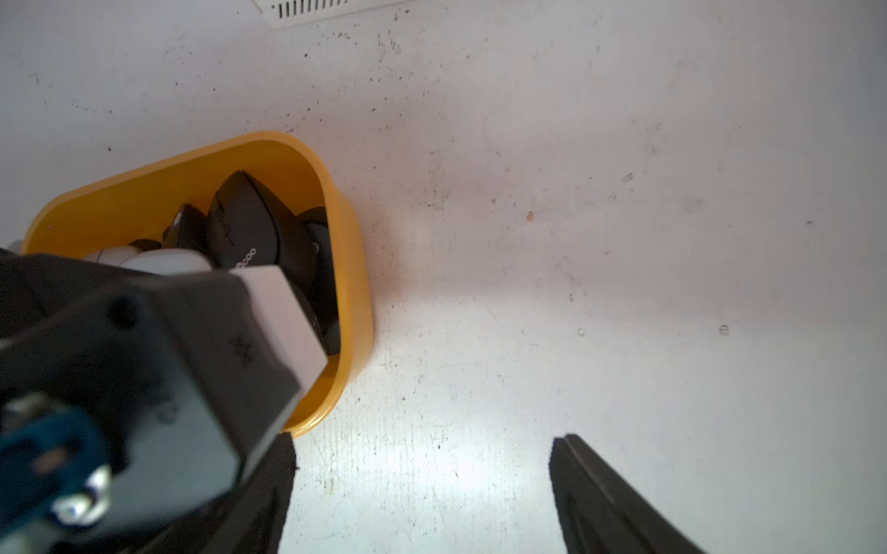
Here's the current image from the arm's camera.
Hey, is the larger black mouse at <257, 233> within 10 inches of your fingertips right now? yep
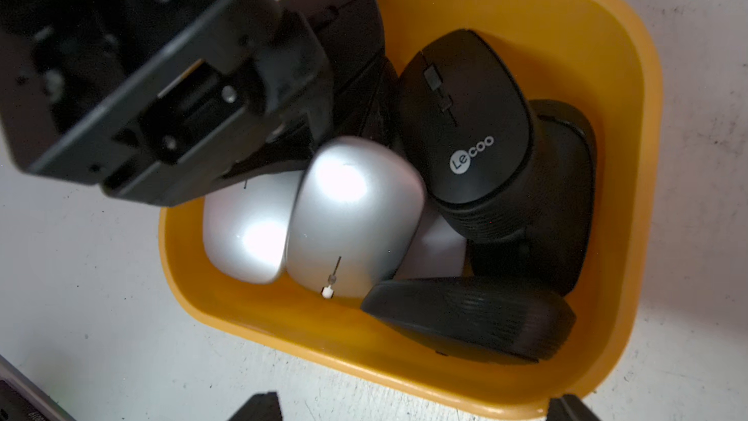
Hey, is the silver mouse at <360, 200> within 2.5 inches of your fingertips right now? nope
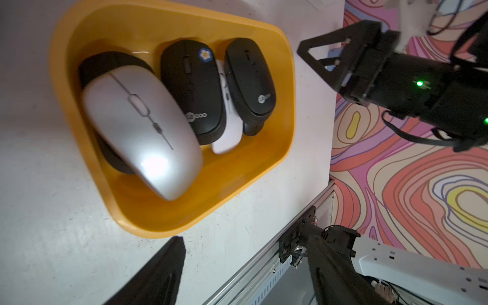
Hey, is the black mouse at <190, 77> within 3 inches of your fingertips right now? nope
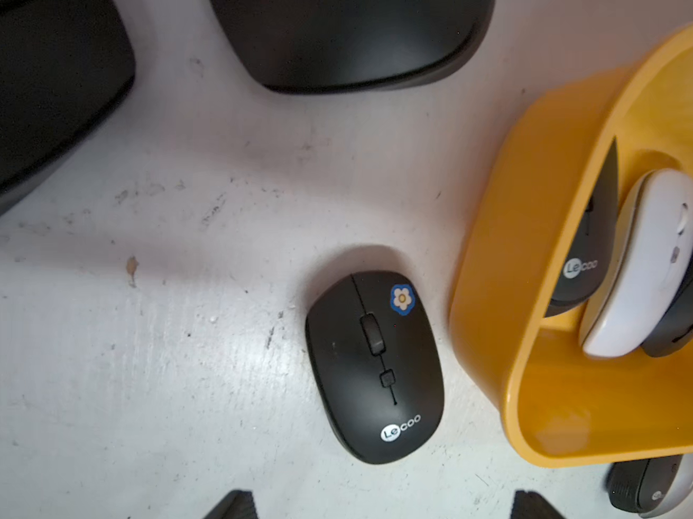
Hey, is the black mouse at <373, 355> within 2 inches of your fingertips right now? nope
